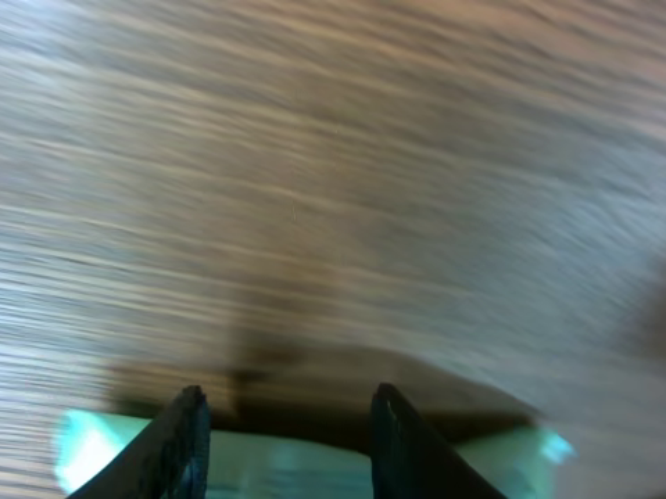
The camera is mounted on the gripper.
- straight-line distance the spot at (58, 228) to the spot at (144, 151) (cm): 3
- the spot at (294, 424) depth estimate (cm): 12
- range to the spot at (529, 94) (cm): 10
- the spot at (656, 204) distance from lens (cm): 12
